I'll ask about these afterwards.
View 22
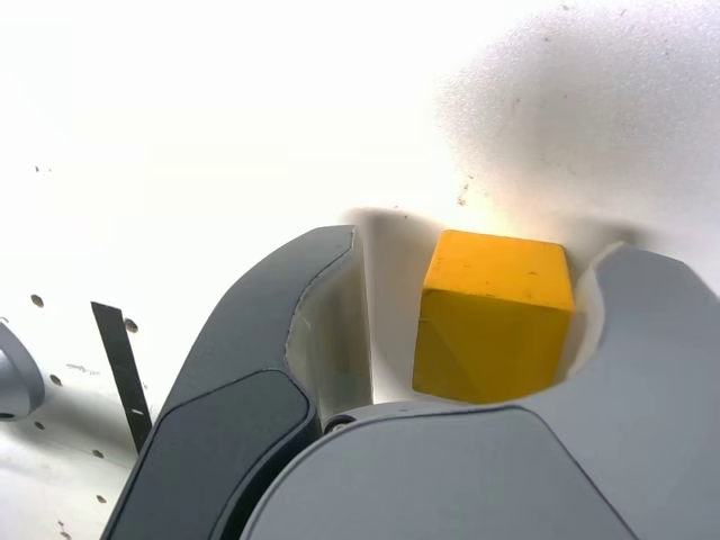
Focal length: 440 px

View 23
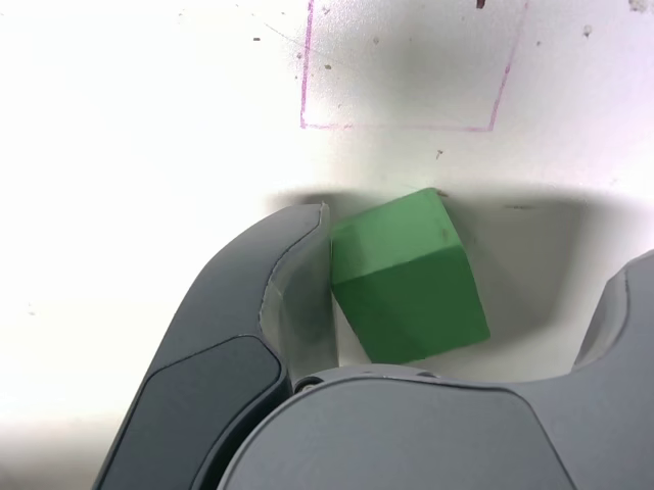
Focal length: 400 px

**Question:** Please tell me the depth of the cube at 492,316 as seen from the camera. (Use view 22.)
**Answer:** 4.6in.

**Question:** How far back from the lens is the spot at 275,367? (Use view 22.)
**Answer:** 3.0in.

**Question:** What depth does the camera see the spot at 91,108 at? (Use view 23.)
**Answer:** 5.2in.

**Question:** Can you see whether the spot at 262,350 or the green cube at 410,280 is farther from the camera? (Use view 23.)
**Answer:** The green cube at 410,280.

